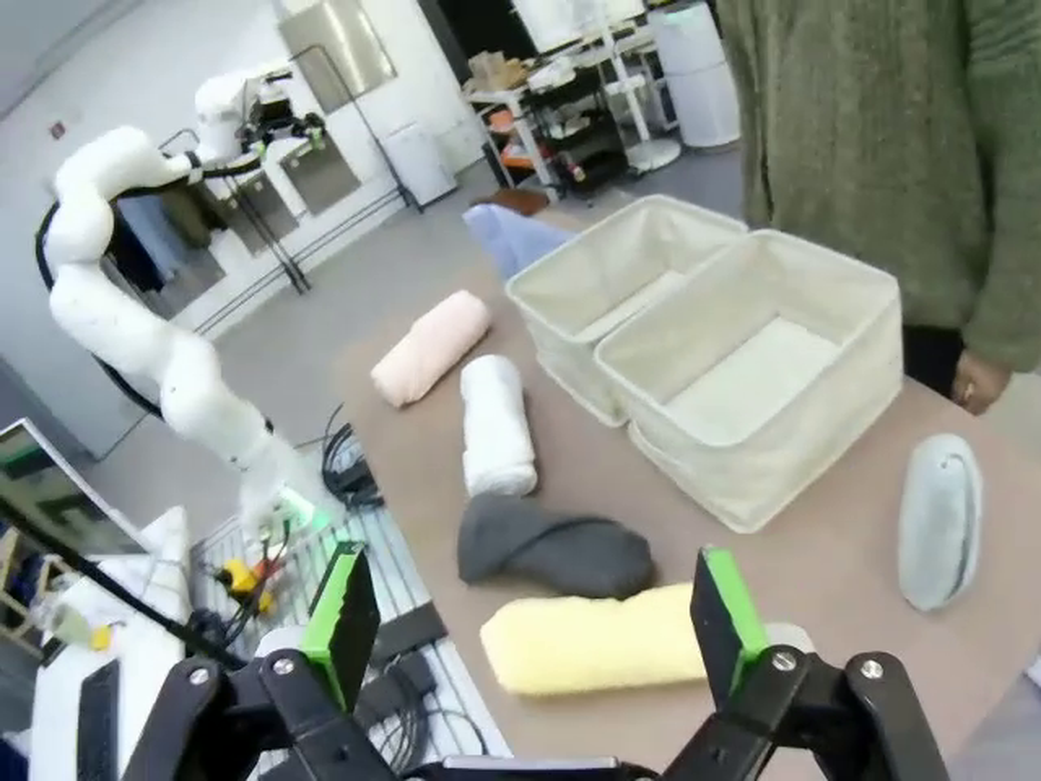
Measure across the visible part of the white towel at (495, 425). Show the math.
Real size ≈ 7.6 cm
Edge pixels: (464, 430), (526, 422)
Size in the image = √((526 − 464)² + (430 − 422)²) = 63 px
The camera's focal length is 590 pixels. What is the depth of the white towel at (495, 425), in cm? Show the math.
Distance from the camera = focal length × real size / size in the image = 590 × 7.6 / 63 = 71.2 cm
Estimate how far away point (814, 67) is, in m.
0.511
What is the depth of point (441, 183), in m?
4.127
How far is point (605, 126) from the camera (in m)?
3.099
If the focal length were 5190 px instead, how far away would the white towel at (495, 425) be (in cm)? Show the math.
Distance from the camera = focal length × real size / size in the image = 5190 × 7.6 / 63 = 626.1 cm
